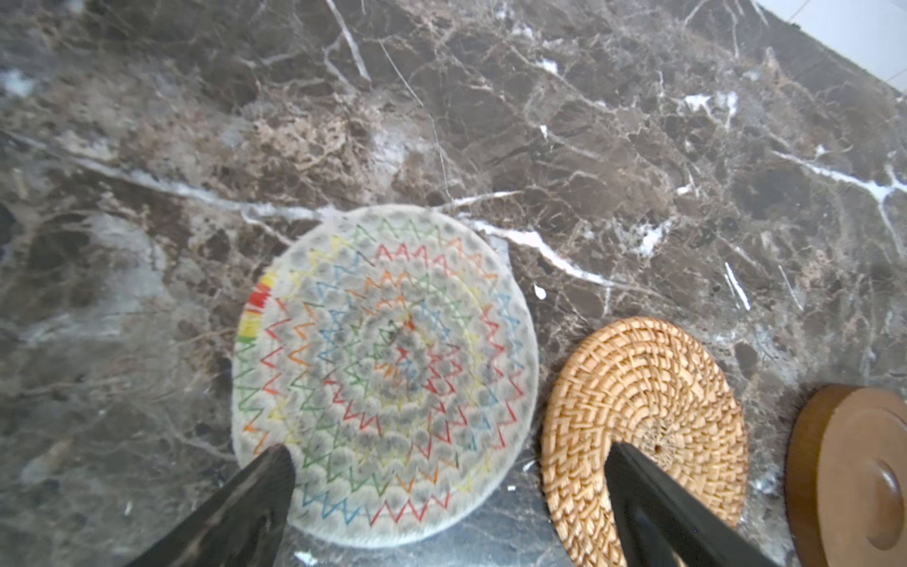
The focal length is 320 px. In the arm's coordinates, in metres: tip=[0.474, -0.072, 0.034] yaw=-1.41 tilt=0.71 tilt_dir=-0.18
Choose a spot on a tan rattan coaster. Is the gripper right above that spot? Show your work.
Tan rattan coaster: pixel (640, 386)
Going straight down, the gripper lands at: (431, 448)
Offset right in the picture ≈ 0.092 m
Offset up in the picture ≈ 0.017 m
Picture right, in the arm's axes = (cos(yaw), sin(yaw)) = (cos(-1.41), sin(-1.41)) = (0.160, -0.987)
Picture up, in the arm's axes = (-sin(yaw), cos(yaw)) = (0.987, 0.160)
Move = offset right × picture right + offset up × picture up = 0.092 × (0.160, -0.987) + 0.017 × (0.987, 0.160) = (0.031, -0.088) m
Target = tip + move = (0.474, -0.072) + (0.031, -0.088) = (0.505, -0.160) m
Length of the move = √(0.031² + (-0.088)²) = 0.093 m
Lined up (within 0.02 m)? 0.093 ≥ 0.02, so no
